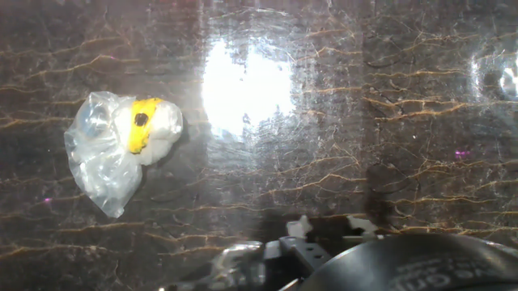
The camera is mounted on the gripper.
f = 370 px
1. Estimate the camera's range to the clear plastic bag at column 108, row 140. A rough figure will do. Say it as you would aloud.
three hundred seventy-seven millimetres
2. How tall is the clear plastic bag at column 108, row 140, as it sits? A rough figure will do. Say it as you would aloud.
sixty-two millimetres
